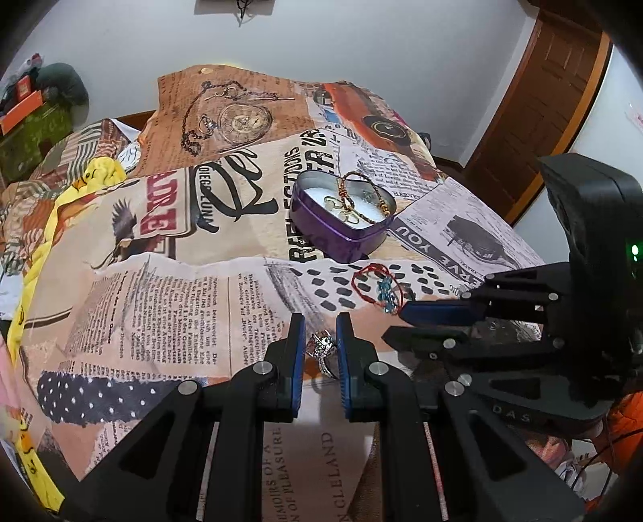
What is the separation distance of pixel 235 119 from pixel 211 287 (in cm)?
47.7

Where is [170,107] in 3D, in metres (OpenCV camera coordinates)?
(-0.361, -0.362, 0.426)

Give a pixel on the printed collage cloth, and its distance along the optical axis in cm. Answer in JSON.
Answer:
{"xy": [161, 289], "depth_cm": 14.7}

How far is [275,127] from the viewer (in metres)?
0.483

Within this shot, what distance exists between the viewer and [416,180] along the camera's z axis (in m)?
0.355

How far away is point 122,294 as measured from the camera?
0.443ft

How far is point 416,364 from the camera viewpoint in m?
0.138

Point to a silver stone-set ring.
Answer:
[322, 348]

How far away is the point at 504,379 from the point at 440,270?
151 mm

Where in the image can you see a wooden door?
(551, 96)

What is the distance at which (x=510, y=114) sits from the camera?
1306mm

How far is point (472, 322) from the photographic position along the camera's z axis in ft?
0.439

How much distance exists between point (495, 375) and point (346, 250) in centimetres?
14.0

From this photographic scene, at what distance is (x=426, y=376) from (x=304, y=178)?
0.664 feet

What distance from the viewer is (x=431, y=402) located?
0.063 metres

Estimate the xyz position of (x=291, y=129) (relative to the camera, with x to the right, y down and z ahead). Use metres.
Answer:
(-0.065, -0.276, 0.476)

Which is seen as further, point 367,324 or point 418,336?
point 367,324

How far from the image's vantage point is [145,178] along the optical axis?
223mm

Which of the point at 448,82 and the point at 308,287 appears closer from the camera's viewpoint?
the point at 308,287

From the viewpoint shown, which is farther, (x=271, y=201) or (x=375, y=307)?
(x=271, y=201)
